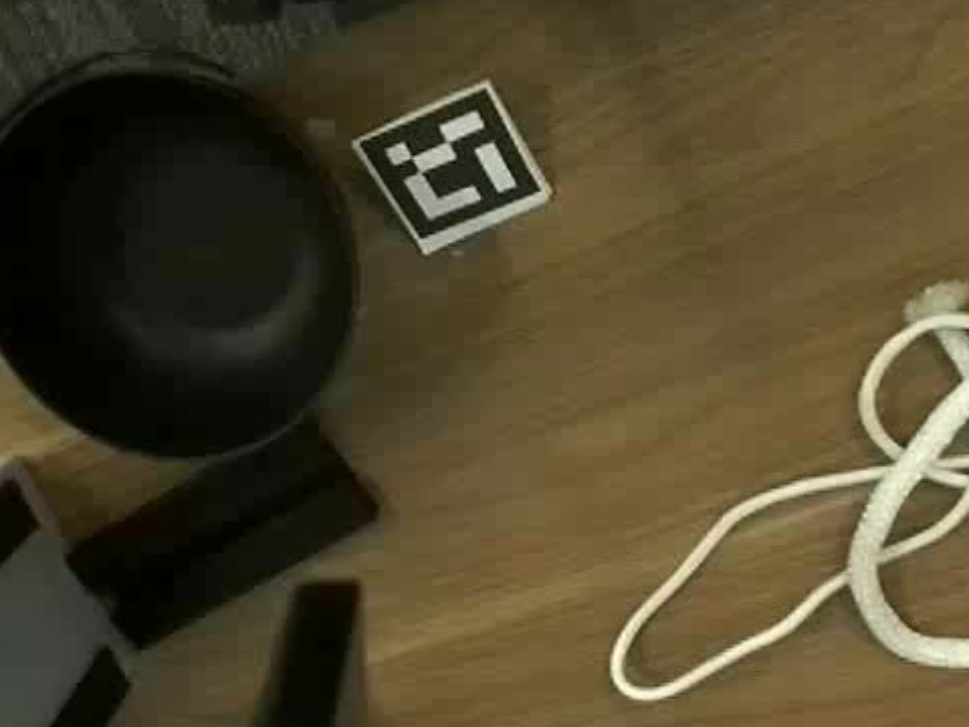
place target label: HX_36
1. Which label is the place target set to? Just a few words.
HX_36
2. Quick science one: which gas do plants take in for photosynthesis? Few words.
Carbon dioxide
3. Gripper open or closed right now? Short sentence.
The gripper looks open, with a gap between its dark fingers.
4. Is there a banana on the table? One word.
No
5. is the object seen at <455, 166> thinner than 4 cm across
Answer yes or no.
no
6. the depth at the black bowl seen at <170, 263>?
70.0 cm
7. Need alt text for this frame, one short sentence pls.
A wrist-camera view of a wooden surface with a dark round container, a black-and-white marker and some pale cord.
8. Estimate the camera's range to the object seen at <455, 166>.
65.1 cm
